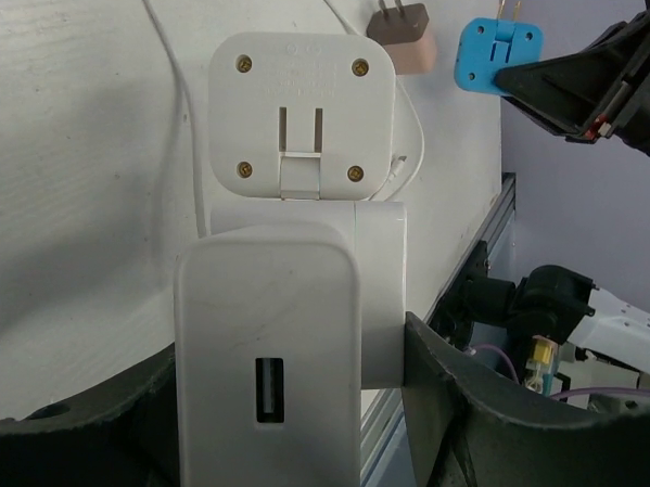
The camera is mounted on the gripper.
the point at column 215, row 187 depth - 8.8 inches.
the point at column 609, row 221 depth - 27.8 inches.
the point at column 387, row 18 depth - 12.3 inches.
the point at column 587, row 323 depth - 18.2 inches.
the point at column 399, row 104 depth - 14.9 inches.
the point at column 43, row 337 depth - 6.5 inches.
